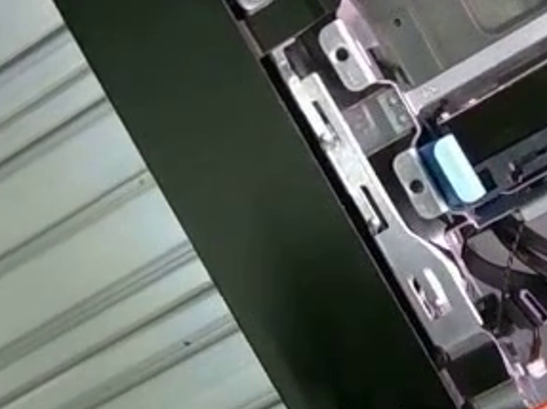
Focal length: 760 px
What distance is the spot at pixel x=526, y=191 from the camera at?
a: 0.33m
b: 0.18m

b

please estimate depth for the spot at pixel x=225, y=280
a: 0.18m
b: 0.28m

a

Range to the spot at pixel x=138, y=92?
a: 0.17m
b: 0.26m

a

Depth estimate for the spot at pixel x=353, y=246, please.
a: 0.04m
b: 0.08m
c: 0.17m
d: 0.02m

c

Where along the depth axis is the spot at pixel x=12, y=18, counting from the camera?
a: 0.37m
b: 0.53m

a

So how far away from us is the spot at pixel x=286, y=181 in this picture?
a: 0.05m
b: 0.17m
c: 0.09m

b

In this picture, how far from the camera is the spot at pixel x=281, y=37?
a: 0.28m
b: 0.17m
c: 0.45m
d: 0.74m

b

